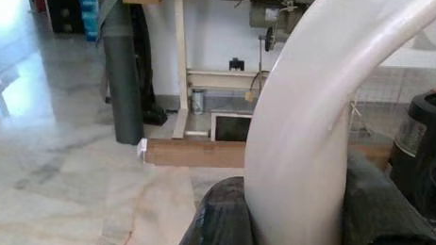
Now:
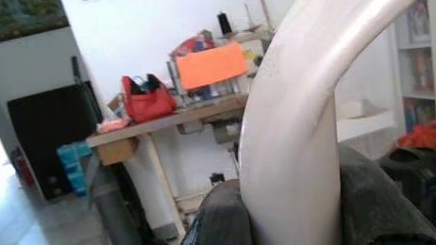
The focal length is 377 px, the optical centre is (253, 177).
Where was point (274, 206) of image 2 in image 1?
moved
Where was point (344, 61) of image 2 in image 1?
on the gripper
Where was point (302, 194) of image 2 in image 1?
moved
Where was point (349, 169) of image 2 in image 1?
on the gripper
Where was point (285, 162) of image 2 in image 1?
moved
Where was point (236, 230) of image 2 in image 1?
on the gripper
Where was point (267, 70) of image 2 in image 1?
moved
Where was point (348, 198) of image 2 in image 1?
on the gripper
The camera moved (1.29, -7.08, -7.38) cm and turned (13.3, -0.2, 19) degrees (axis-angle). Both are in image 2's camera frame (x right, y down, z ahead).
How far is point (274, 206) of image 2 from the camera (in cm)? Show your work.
Same point in image 1: it moved, so can't triangulate
Depth ≈ 7.0 cm
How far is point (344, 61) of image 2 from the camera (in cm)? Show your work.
Same point in image 1: it moves with the camera, so can't triangulate
Depth ≈ 6.1 cm
